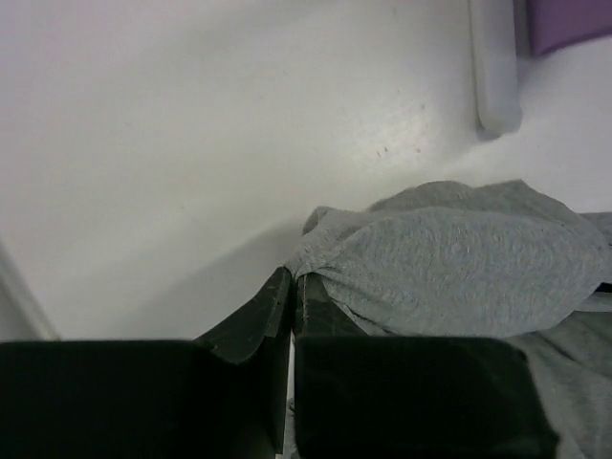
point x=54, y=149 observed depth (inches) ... 14.2
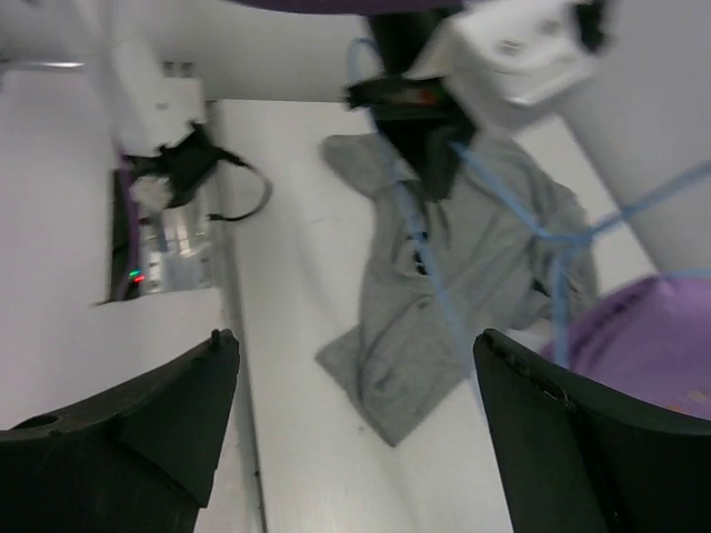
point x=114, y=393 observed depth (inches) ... 3.6
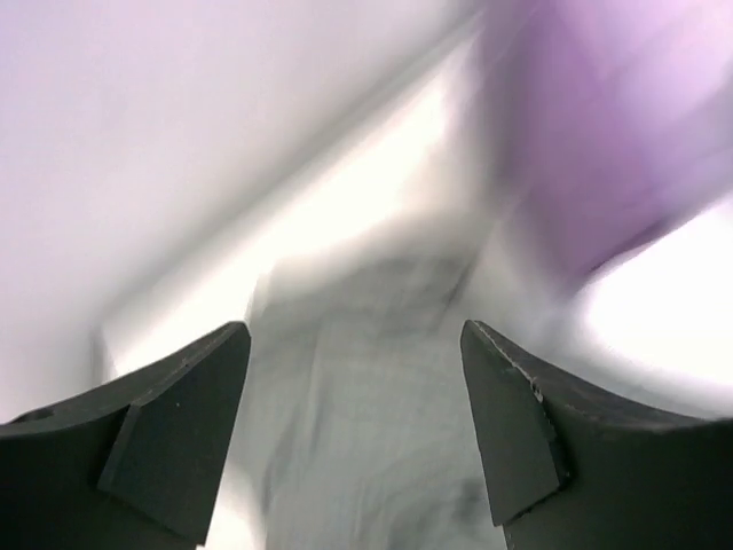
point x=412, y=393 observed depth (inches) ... 19.7
